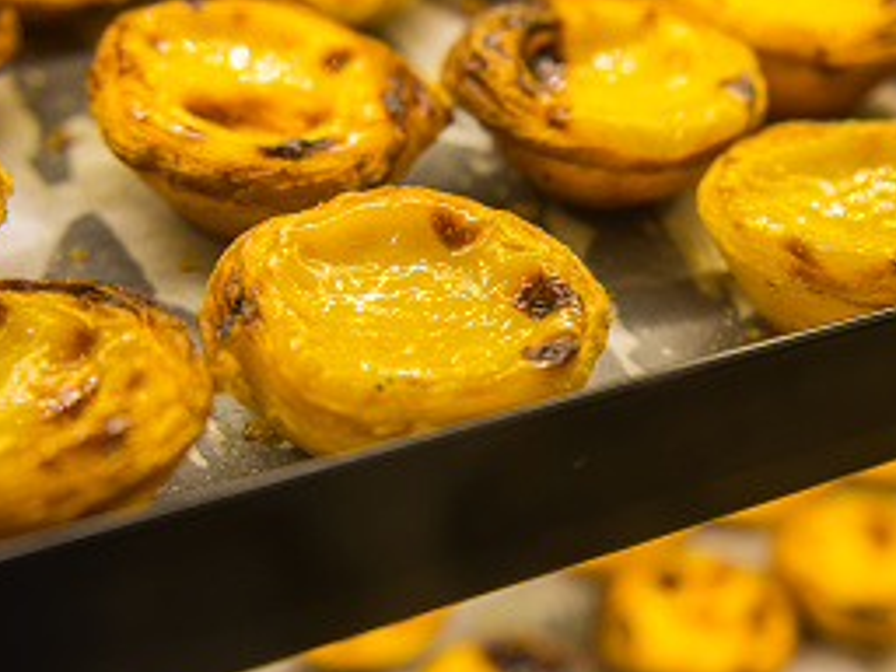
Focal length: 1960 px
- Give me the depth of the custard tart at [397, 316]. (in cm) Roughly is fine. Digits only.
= 37
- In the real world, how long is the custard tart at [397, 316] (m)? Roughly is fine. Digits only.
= 0.08
